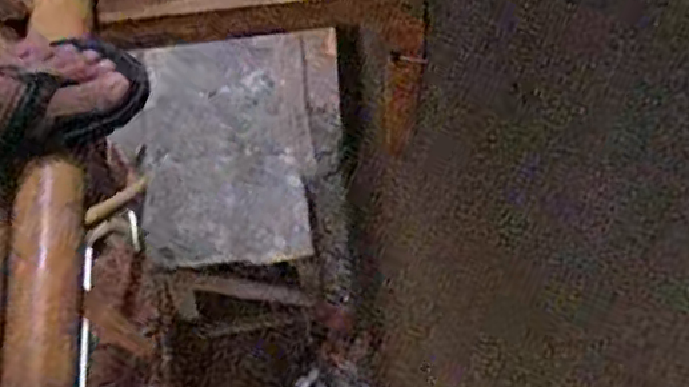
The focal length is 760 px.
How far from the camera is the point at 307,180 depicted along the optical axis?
168.2cm

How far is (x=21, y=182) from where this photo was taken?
2.183ft

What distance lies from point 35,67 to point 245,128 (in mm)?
1021

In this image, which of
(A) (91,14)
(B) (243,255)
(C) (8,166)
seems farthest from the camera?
(B) (243,255)

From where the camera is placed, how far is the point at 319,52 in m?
2.595

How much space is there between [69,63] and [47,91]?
0.032 meters

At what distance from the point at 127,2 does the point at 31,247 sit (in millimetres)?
323

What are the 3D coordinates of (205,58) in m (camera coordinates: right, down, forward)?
(-0.319, -0.312, 1.765)

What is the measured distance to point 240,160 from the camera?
1674 mm

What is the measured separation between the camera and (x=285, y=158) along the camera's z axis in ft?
5.508

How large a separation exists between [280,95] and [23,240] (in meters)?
1.137

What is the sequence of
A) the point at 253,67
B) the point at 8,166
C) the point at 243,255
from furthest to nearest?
the point at 253,67, the point at 243,255, the point at 8,166

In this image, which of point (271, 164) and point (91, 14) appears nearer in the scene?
point (91, 14)

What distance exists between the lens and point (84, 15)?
799 mm

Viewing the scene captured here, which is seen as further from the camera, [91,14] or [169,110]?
[169,110]

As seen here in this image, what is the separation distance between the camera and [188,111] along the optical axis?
5.580 feet

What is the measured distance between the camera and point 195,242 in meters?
1.622

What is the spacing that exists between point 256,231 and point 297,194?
123mm

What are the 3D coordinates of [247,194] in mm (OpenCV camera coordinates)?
(-211, 1, 1653)

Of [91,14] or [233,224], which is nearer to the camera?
[91,14]

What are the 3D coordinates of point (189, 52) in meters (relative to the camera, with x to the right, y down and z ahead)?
(-0.356, -0.324, 1.766)

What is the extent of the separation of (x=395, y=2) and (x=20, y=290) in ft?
1.642

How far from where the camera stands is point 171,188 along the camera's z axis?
5.372 ft
